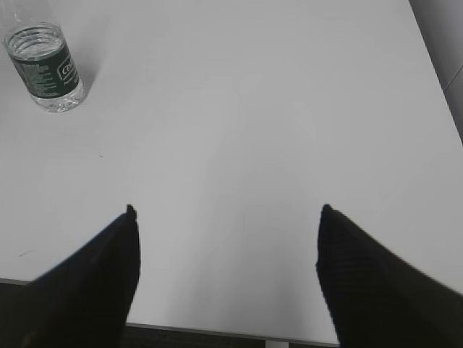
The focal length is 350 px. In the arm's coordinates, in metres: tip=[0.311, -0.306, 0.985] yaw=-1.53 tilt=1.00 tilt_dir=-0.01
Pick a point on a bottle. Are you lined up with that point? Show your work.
Bottle: pixel (32, 38)
Going straight down, the gripper lands at: (207, 328)
Error right in the image ≈ -0.178 m
Error up in the image ≈ 0.251 m
Image right, in the arm's axes = (cos(yaw), sin(yaw)) = (cos(-1.53), sin(-1.53)) = (0.041, -0.999)
Image up, in the arm's axes = (-sin(yaw), cos(yaw)) = (0.999, 0.041)
Move = error right × image right + error up × image up = -0.178 × (0.041, -0.999) + 0.251 × (0.999, 0.041) = (0.243, 0.188) m
Goal = tip + move = (0.311, -0.306) + (0.243, 0.188) = (0.554, -0.118) m
Length of the move = √(0.243² + 0.188²) = 0.307 m
Lined up (within 0.02 m)? 0.307 ≥ 0.02, so no
